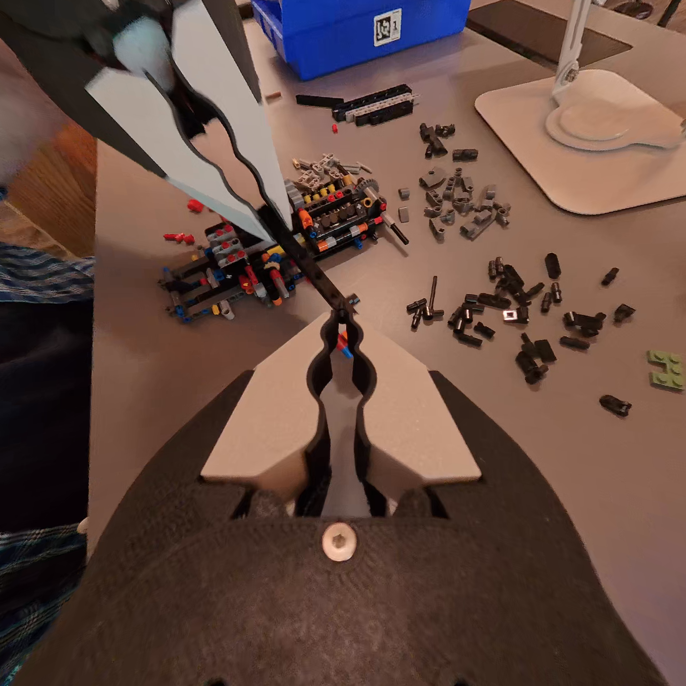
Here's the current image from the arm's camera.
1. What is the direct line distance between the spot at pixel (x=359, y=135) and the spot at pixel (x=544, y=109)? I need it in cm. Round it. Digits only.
21
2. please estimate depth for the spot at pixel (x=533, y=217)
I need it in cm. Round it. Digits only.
26
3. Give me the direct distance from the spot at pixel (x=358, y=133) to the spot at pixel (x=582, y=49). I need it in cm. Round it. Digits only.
33
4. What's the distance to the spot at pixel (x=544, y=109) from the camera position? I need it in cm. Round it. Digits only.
32
